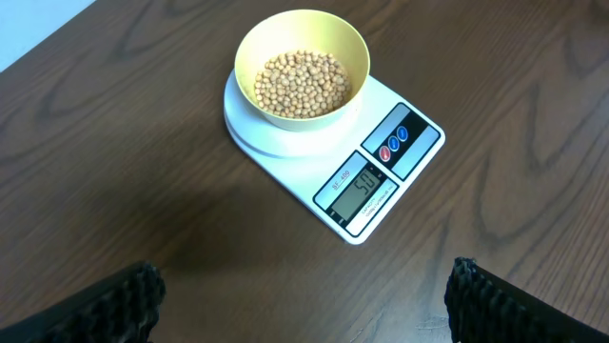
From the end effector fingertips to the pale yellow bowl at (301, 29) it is 0.270 metres.
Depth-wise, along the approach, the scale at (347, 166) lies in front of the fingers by 0.201 metres.
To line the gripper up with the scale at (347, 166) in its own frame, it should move 0.040 metres right and 0.055 metres down.
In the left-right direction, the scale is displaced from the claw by 0.040 metres right.
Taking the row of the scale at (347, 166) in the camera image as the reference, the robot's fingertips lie below it.
